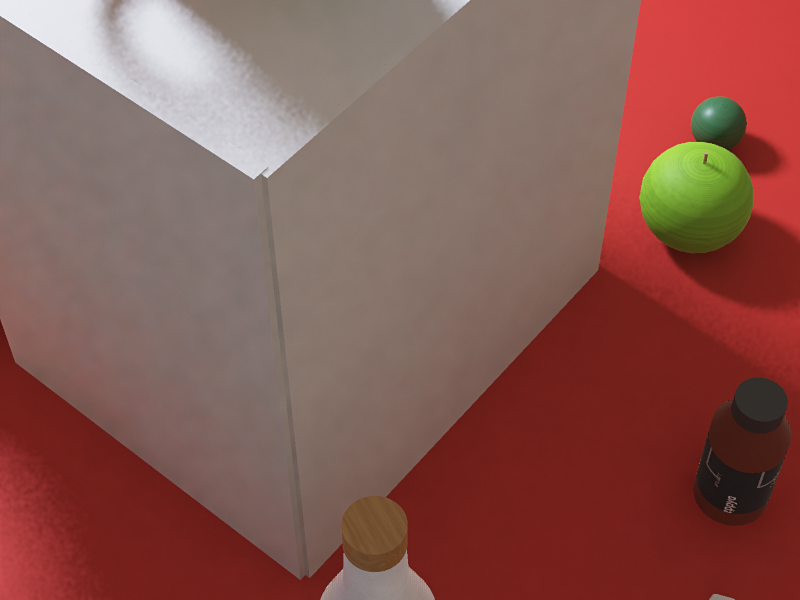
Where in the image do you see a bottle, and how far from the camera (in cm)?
[743,453], 91.7 cm

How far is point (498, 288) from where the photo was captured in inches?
37.67

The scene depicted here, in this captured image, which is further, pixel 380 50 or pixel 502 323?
pixel 502 323

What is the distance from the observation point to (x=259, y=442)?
854 millimetres

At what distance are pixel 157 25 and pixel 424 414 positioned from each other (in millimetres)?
340

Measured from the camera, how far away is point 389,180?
759 millimetres

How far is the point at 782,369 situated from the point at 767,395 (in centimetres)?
14.6

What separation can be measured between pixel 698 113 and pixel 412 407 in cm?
34.7

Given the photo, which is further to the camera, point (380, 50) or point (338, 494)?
point (338, 494)

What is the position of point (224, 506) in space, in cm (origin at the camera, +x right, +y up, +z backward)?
(-10.6, -12.5, -96.1)

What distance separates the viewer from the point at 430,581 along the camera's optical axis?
3.137 ft

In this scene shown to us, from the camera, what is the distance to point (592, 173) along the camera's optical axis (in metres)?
0.984

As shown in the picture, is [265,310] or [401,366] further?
[401,366]

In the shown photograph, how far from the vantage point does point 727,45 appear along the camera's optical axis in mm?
1227

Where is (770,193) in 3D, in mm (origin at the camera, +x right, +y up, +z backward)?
(265, 76, -1137)

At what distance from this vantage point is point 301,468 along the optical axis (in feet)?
2.814

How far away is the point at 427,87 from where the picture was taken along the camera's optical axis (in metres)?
0.739

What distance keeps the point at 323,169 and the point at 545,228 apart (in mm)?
295
